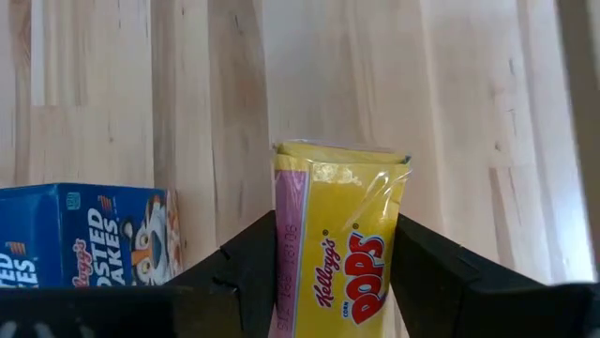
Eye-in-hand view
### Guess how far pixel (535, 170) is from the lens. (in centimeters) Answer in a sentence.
The camera sees pixel (535, 170) at a depth of 25.3 centimeters.

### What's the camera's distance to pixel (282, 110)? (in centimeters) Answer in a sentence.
In camera coordinates, pixel (282, 110) has a depth of 24.1 centimeters.

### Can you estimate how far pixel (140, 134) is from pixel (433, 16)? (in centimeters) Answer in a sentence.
A string stretched from pixel (433, 16) to pixel (140, 134) would measure 25.9 centimeters.

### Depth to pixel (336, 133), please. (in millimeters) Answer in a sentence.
In camera coordinates, pixel (336, 133) has a depth of 242 millimeters.

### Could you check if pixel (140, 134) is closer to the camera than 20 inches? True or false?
True

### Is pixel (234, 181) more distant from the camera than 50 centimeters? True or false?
False

